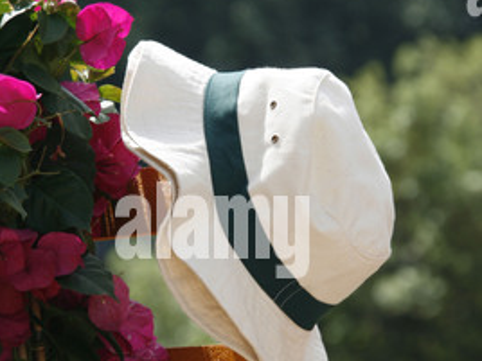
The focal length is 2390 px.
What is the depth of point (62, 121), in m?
1.91
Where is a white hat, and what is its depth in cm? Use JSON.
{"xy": [261, 171], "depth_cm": 189.5}
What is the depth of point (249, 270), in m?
1.91
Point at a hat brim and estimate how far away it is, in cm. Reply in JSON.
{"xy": [207, 273], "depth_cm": 188.6}
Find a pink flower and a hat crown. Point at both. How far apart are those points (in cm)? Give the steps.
Pink flower: at (26, 266), depth ≈ 187.5 cm
Hat crown: at (321, 171), depth ≈ 189.6 cm
Gap in the image plane ≈ 24.4 cm
Depth gap = 189.6 - 187.5 = 2.1 cm
Total distance = sqrt(gap in the image plane^2 + depth gap^2) = sqrt(24.4^2 + 2.1^2) = 24.5 cm
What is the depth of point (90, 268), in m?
1.90
